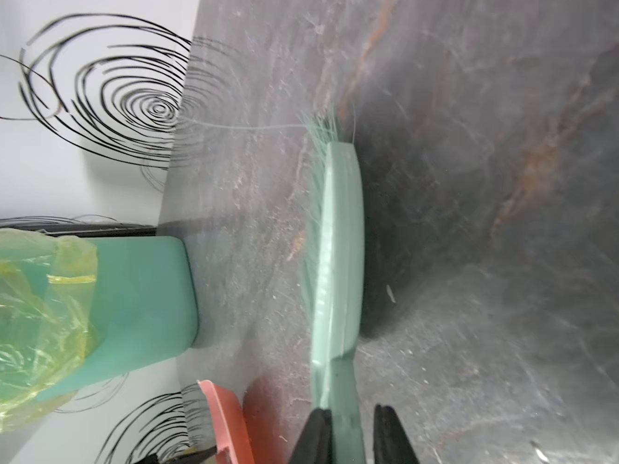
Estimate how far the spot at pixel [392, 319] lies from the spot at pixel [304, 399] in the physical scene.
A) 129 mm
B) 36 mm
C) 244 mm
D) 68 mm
A
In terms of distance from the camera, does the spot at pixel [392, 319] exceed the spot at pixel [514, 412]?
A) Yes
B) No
A
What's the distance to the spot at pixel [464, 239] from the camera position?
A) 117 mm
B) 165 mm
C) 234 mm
A
